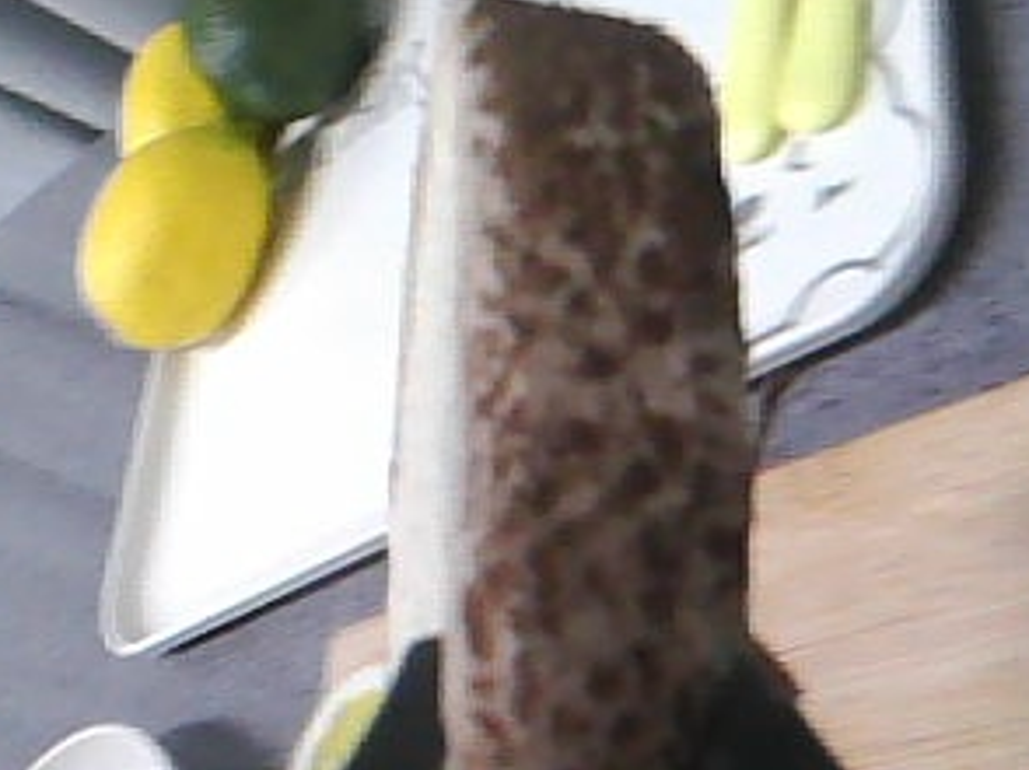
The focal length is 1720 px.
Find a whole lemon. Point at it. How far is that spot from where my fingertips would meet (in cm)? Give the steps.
Where the fingertips would meet: pixel (604, 758), depth ≈ 11.7 cm
Whole lemon: pixel (176, 218), depth ≈ 60.5 cm
Ahead = object depth - fingertip depth = 60.5 - 11.7 = 48.8 cm
Right of the fingertips ≈ -13.7 cm
Down from the fingertips ≈ -5.5 cm
Total distance = √(ahead² + right² + down²) = √(48.8² + (-13.7)² + (-5.5)²) = 51.0 cm
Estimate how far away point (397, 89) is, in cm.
60.2
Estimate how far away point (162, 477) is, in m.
0.611
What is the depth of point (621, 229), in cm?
9.9
